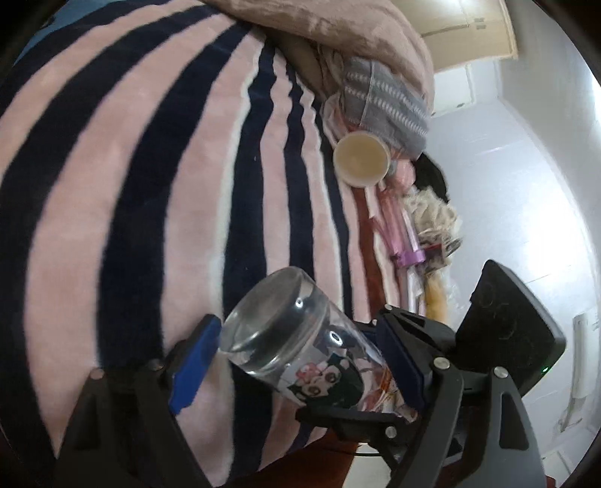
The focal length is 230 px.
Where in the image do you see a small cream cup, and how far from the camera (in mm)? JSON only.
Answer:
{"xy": [361, 160], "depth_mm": 307}

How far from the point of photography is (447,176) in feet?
7.129

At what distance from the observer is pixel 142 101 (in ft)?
0.311

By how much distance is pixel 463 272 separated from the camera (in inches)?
73.92

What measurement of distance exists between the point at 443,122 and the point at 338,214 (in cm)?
326.0

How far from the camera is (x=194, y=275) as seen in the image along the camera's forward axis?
11.3 centimetres

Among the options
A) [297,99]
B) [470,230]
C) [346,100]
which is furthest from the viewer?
[470,230]

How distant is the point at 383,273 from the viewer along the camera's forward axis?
1.163ft

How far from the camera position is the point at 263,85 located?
0.741ft

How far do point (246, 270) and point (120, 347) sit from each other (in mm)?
92

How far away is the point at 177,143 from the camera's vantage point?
0.116 m

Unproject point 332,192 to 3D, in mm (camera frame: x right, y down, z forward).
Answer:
(41, -78, 283)

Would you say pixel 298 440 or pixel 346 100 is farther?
pixel 346 100

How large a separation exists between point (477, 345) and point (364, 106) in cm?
41.9

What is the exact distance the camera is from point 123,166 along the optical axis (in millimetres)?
86

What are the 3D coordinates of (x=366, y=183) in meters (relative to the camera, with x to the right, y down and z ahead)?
(0.097, -0.104, 0.320)

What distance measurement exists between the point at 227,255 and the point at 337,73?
1.527ft

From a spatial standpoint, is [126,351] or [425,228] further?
[425,228]
